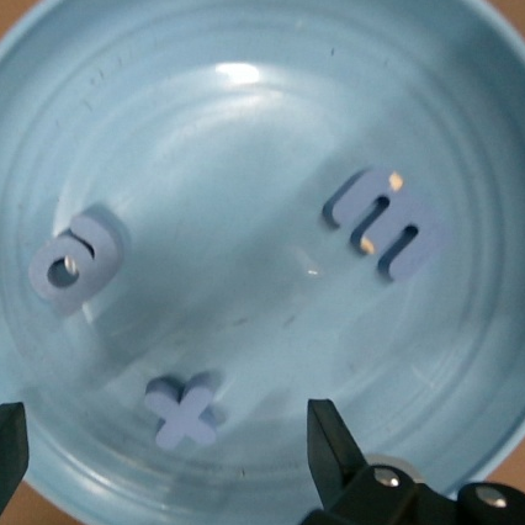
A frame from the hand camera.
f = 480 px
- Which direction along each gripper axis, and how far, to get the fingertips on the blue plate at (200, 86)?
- right 11 millimeters; up 108 millimeters; forward 0 millimeters
